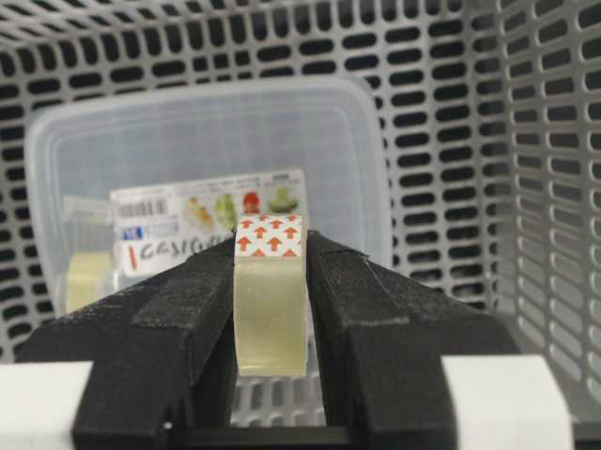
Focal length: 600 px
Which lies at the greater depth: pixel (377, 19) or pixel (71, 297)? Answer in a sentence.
Pixel (377, 19) lies farther out.
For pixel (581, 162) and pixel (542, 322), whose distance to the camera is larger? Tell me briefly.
Pixel (542, 322).
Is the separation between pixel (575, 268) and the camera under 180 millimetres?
no
